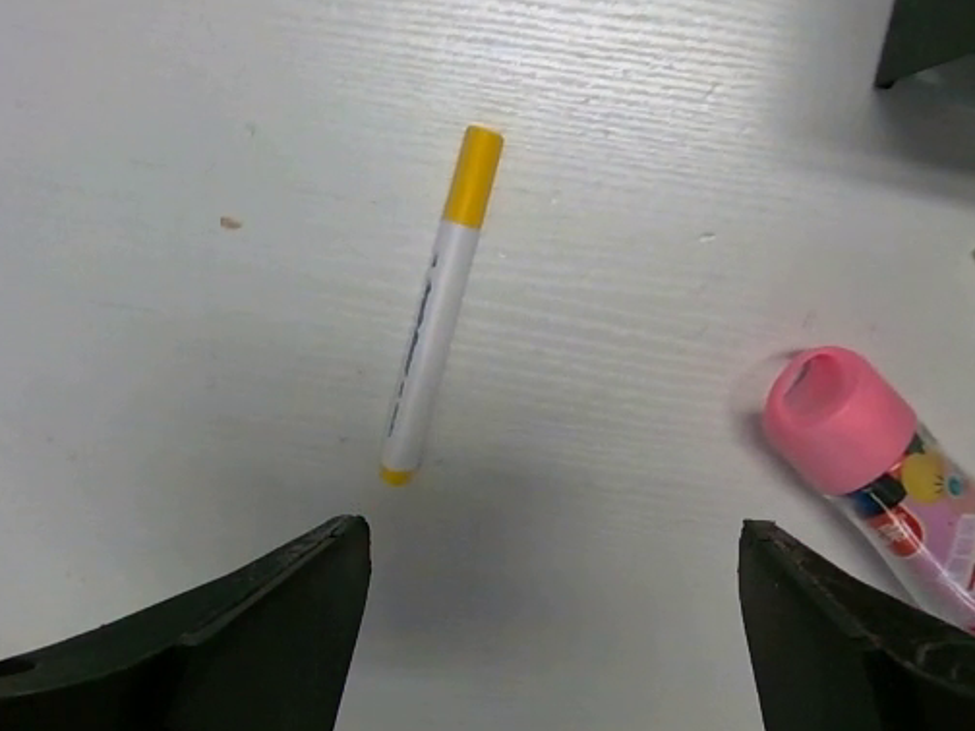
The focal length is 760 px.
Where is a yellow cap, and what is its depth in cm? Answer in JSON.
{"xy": [482, 144], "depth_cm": 24.1}
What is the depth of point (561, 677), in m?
0.308
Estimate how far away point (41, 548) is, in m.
0.270
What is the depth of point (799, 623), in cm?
10.7
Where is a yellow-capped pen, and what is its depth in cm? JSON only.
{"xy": [451, 256], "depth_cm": 25.2}
